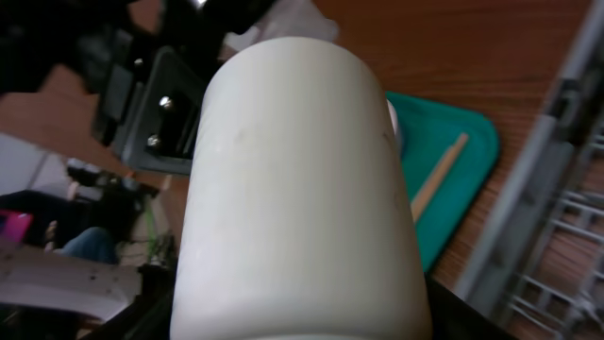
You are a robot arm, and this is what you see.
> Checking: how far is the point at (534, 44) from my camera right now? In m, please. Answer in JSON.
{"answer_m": 0.335}
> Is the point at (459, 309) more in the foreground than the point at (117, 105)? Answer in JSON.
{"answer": true}
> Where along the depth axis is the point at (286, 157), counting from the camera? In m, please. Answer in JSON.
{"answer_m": 0.070}
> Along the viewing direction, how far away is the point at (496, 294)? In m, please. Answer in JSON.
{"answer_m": 0.227}
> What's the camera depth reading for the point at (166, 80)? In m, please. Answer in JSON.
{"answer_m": 0.147}
